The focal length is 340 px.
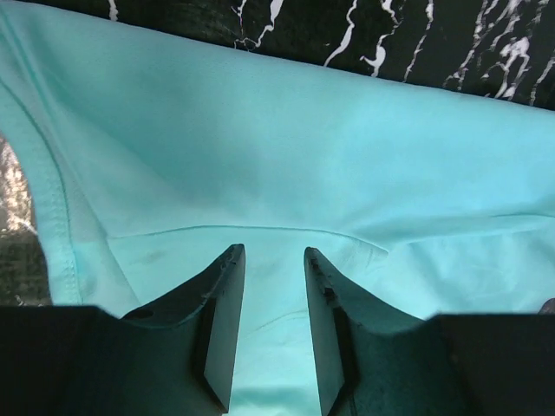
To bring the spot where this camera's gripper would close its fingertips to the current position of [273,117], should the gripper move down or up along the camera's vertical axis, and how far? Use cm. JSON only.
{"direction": "up", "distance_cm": 6.9}

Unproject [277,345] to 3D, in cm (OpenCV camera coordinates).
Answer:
(-0.1, 11.0, 27.5)

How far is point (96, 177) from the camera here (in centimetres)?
15.9

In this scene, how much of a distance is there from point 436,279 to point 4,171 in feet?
1.105

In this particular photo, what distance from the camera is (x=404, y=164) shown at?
0.235 meters

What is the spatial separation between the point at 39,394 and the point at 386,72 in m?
0.210

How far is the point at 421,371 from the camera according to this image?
0.041 meters

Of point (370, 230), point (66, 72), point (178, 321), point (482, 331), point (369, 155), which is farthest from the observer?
point (370, 230)

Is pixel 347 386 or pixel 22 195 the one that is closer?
pixel 347 386

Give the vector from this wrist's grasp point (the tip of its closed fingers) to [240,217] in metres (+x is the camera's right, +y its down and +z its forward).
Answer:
(-0.021, -0.016, 0.050)

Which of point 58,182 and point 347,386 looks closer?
point 347,386

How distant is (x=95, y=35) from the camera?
0.132 meters

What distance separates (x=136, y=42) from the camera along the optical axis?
139mm

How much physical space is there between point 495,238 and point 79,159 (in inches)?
14.06

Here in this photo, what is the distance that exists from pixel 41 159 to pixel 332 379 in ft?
0.488

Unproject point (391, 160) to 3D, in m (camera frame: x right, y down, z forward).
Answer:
(0.076, -0.034, 0.228)

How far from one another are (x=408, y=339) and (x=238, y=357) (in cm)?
24.5

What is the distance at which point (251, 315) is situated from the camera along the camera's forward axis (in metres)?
0.246

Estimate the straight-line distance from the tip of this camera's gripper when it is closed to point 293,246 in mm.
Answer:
80

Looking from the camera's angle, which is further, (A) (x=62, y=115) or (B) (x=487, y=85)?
(B) (x=487, y=85)

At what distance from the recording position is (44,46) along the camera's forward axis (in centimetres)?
12.7

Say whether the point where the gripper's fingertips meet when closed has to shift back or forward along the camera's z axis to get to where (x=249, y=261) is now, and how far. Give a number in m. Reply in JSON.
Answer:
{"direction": "forward", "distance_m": 0.069}

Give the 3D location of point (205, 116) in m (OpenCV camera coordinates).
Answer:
(-0.036, -0.046, 0.165)

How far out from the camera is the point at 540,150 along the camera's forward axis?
28.5cm

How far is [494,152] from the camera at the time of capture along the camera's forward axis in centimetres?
26.7

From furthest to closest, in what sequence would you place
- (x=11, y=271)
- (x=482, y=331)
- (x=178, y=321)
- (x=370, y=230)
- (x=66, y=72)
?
(x=370, y=230)
(x=11, y=271)
(x=66, y=72)
(x=178, y=321)
(x=482, y=331)
